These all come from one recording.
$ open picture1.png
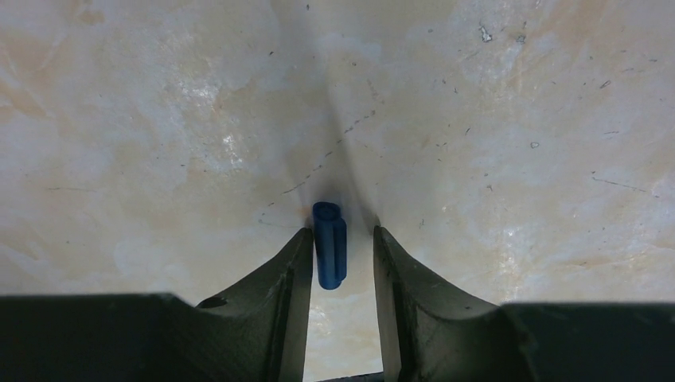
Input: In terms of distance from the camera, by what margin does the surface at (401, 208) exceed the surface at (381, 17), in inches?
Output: around 1.5 inches
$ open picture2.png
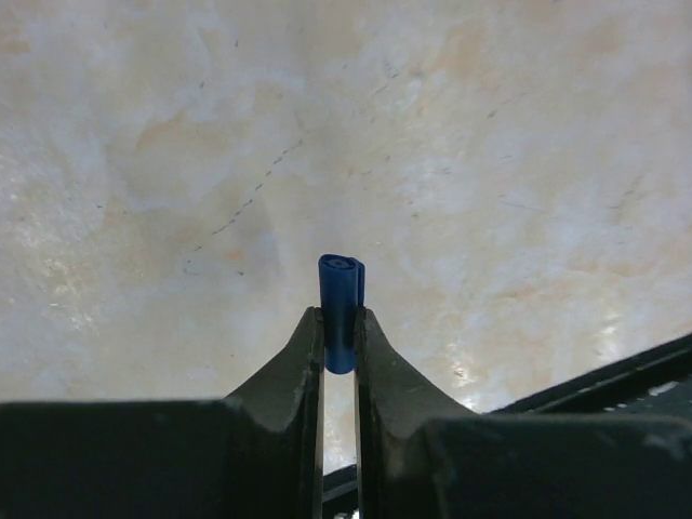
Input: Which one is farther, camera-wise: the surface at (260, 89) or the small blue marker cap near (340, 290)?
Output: the surface at (260, 89)
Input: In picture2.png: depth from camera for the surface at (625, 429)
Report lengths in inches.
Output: around 1.3 inches
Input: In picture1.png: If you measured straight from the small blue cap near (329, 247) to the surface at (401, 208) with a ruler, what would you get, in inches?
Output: around 1.3 inches
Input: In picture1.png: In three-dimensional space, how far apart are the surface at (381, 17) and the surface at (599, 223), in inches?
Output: around 5.0 inches
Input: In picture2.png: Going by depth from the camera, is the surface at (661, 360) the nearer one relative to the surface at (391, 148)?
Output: nope
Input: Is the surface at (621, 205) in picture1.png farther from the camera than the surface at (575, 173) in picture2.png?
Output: nope
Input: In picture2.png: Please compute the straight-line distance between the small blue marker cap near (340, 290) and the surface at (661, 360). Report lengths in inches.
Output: around 9.0 inches
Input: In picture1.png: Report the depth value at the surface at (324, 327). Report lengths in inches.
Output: around 7.4 inches
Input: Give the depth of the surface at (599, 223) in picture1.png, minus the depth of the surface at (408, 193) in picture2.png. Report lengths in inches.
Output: -1.8 inches
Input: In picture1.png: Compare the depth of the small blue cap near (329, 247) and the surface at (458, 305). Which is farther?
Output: the small blue cap near (329, 247)
